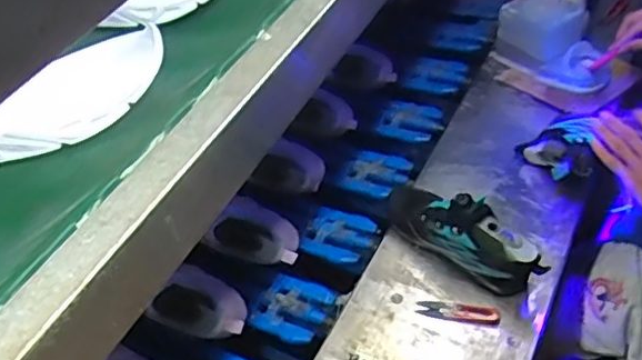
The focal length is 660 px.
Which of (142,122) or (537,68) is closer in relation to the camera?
(142,122)

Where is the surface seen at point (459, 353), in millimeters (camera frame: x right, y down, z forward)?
(165, 208, 787)

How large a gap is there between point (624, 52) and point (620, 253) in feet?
1.025

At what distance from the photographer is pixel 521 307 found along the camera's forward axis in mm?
837

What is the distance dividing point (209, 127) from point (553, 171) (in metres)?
0.584

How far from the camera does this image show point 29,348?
40.9 cm

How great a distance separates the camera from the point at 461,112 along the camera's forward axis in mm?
1079

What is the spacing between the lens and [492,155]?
3.344ft

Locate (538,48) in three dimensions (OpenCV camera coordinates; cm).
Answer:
(37.4, -22.7, 113.6)

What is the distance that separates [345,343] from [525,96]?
1.784 feet

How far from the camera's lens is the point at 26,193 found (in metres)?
0.519

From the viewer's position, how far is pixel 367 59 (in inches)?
46.14

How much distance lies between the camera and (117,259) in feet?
1.509

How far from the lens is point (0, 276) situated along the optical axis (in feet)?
1.465

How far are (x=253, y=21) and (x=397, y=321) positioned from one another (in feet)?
1.349

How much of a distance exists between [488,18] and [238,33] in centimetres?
88.2

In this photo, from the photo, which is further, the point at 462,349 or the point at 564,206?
the point at 564,206

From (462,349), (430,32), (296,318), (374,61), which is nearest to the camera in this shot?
(462,349)

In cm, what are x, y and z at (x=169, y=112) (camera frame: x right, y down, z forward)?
(-13.2, -5.8, 57.2)

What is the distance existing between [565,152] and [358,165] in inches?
12.54

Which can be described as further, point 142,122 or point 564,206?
point 564,206

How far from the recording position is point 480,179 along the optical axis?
3.199 ft

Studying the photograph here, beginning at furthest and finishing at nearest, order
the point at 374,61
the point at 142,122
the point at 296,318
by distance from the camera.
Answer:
1. the point at 374,61
2. the point at 296,318
3. the point at 142,122
